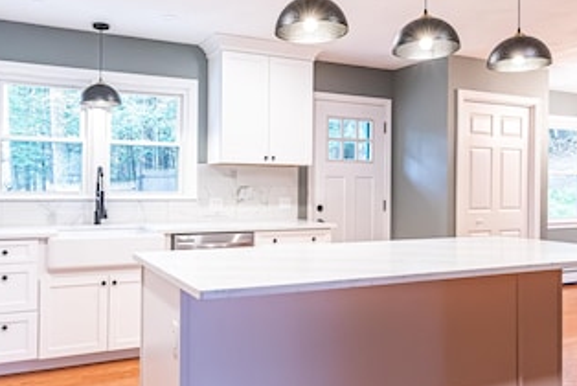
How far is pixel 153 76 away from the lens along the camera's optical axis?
4368 millimetres

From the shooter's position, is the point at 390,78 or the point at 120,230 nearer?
the point at 120,230

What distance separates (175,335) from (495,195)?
4193mm

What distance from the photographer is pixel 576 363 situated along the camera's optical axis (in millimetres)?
3824

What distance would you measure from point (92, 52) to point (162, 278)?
109 inches

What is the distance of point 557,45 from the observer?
4.66 metres

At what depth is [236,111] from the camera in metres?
4.33

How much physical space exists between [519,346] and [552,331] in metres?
0.25

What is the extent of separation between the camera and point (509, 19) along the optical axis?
396cm

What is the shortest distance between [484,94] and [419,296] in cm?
337

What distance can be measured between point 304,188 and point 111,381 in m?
2.44

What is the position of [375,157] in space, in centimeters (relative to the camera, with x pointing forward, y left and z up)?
(553, -88, 37)

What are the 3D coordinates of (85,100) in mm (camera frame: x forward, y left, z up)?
(3662, 1407, 643)

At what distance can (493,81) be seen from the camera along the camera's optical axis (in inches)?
206

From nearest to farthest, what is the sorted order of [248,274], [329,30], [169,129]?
1. [248,274]
2. [329,30]
3. [169,129]

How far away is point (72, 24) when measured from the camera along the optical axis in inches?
157

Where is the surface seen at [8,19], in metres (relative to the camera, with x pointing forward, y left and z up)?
(3.84, 2.05, 1.27)

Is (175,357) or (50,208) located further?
(50,208)

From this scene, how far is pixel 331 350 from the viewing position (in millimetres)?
2163

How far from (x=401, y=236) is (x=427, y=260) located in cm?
325

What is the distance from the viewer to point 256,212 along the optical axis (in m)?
4.81

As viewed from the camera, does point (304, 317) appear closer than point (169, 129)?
Yes

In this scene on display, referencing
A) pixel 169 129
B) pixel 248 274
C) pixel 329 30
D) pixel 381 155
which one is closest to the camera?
pixel 248 274
